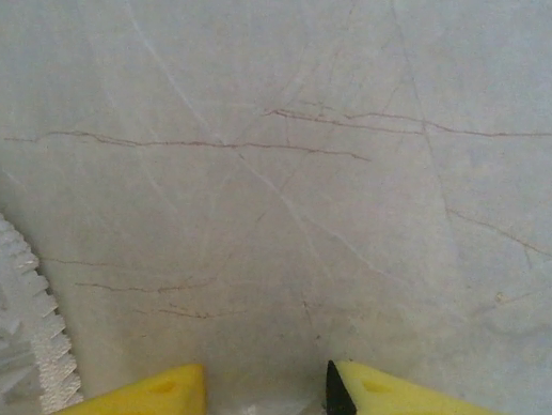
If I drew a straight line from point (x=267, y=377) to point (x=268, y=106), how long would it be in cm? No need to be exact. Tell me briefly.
approx 6 centimetres
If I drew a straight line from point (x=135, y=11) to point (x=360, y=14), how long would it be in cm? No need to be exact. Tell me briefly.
approx 4 centimetres
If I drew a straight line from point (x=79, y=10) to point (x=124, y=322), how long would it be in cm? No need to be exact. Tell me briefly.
approx 6 centimetres
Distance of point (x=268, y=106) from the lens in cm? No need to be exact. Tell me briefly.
About 8 centimetres from the camera.
